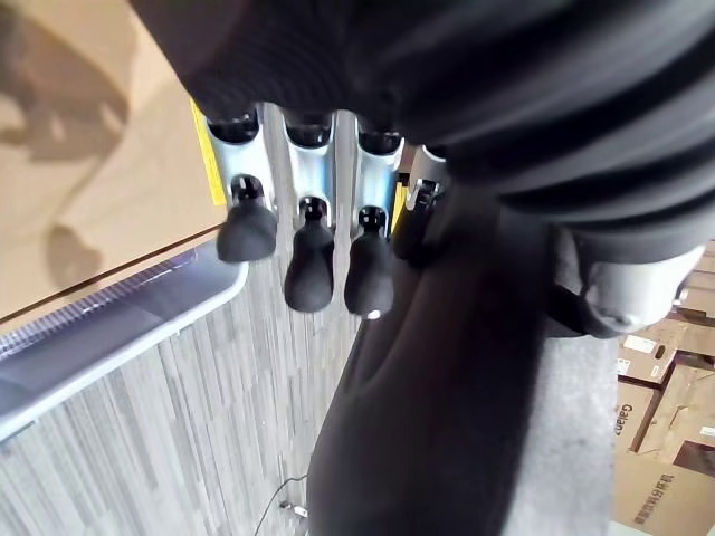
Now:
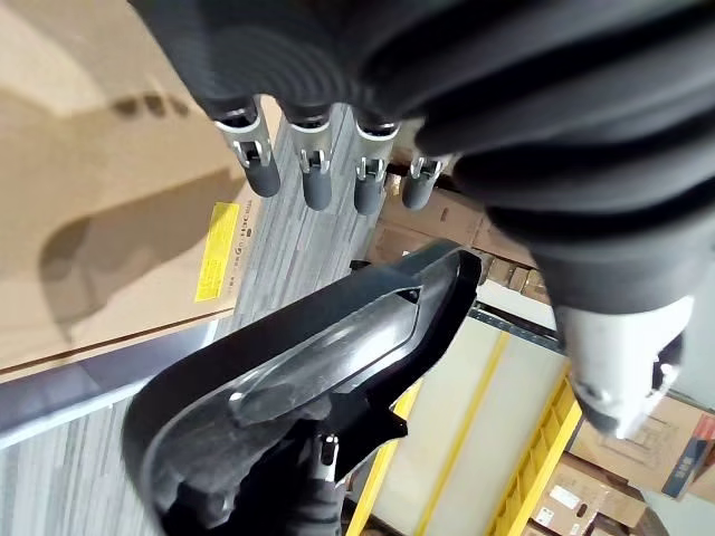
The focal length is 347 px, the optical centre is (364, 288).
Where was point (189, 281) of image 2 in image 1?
[195, 187]
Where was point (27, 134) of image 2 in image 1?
out of view
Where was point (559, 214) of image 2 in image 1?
on the gripper
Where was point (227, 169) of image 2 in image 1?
hidden
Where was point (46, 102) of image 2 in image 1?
out of view
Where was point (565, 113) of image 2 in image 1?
on the gripper
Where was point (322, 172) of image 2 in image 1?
moved
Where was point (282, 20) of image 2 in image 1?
on the gripper
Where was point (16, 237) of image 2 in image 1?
out of view
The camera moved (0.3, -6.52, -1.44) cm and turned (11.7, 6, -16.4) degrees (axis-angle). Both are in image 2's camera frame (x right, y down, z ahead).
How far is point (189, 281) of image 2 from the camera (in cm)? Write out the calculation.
In image 1: (195, 187)
Lens distortion: small
With the camera's turn undone = (195, 187) rotated by (-11.7, -6, 16.4) degrees = (185, 208)
Disparity in y = 208 - 281 = -73 px
Pixels from centre = 208 - 288 = -80 px
Depth = (focal length * move down - pixels from centre * move ahead) / disparity = (347 * (-6.52) - (-80) * (-1.44)) / (-73) = (-2262.44 - 115.2) / (-73) = -2377.64 / (-73) = 32.6 cm
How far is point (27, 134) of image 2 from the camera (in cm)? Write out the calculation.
In image 1: out of view, so can't triangulate
Depth by eye ~ 18.2 cm
